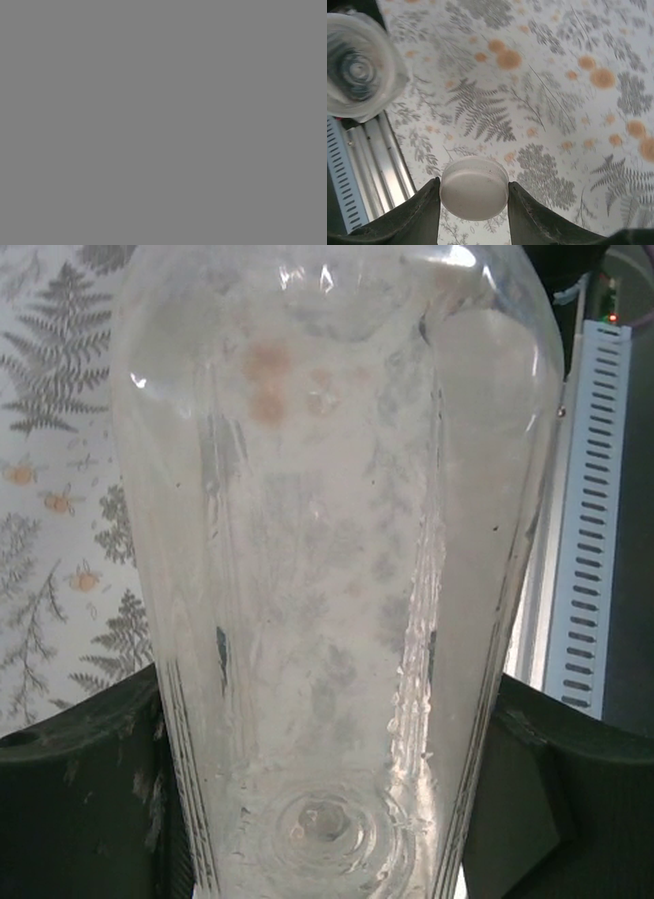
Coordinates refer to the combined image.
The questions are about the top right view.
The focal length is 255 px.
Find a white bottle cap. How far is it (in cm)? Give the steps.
Position in the image: (475, 189)
Edges: (440, 188), (507, 188)
Span in pixels = 507 − 440 = 67 px
Physical span ≈ 3.7 cm
Depth = focal length × physical span ÷ span in pixels = 255 × 3.7 ÷ 67 = 14.1 cm
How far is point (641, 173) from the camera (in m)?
0.391
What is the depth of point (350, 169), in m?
0.456
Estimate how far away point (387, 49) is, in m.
0.095
